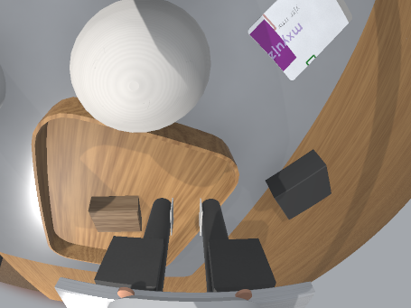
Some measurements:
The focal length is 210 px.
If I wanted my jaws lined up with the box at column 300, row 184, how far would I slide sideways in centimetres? Right by 10.9 centimetres.
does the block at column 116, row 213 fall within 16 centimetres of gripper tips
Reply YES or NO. YES.
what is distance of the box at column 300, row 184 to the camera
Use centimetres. Approx. 17.9 centimetres.
